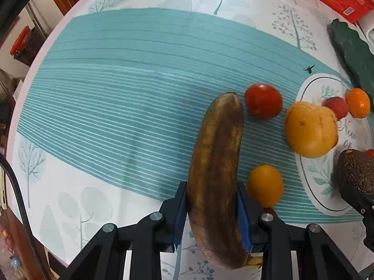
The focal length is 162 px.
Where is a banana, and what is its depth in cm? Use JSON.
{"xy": [216, 178], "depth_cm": 9.6}
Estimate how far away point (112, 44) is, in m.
0.143
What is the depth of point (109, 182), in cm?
12.8
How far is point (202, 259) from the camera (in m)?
0.130
